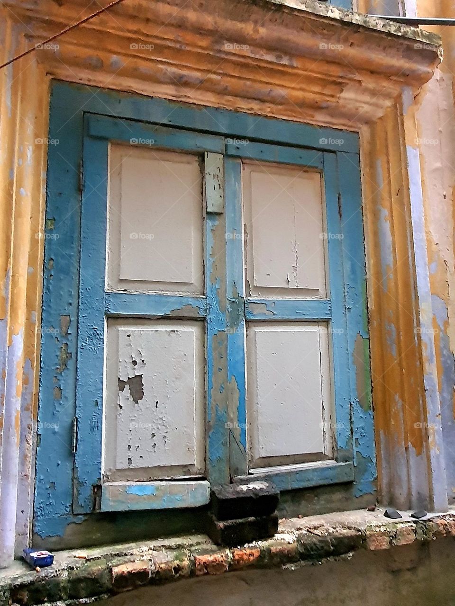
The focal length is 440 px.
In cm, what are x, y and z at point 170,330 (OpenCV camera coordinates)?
(-21, 11, 166)

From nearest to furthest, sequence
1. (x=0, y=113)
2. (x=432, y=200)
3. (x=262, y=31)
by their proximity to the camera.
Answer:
(x=0, y=113)
(x=262, y=31)
(x=432, y=200)

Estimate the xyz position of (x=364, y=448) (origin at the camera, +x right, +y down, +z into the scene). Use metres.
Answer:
(0.58, 0.62, 1.86)

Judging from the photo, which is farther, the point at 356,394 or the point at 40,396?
the point at 356,394

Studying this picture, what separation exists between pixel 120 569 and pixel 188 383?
2.06 ft

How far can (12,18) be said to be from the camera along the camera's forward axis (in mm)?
1487

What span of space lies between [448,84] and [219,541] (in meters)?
2.27

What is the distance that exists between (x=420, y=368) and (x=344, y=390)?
12.7 inches

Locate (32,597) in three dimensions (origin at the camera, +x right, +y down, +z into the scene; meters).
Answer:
(-0.54, 0.82, 1.22)

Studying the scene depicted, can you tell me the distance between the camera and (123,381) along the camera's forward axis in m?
1.59

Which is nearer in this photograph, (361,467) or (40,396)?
(40,396)

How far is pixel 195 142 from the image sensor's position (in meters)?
1.79

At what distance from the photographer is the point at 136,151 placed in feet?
5.68

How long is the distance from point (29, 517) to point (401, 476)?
142cm

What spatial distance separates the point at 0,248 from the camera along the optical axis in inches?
54.2

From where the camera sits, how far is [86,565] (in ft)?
4.32

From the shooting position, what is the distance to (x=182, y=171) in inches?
70.4

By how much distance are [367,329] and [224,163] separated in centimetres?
95

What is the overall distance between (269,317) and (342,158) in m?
0.84

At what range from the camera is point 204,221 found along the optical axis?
5.81 ft

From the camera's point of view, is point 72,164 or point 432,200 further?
point 432,200

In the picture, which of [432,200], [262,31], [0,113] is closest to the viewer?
[0,113]

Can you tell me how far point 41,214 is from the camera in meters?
1.56
